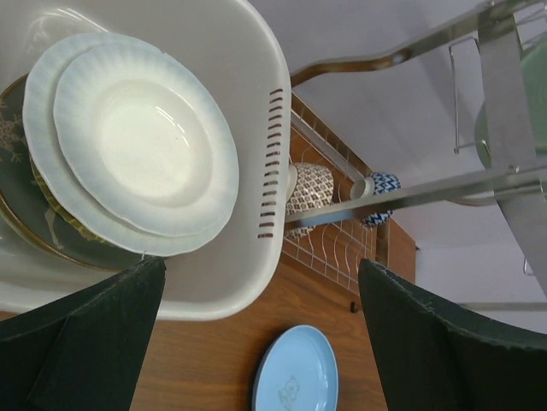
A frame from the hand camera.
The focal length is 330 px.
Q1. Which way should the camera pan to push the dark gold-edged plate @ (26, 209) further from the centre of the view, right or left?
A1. Right

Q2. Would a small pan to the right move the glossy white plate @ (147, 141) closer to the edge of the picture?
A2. Yes

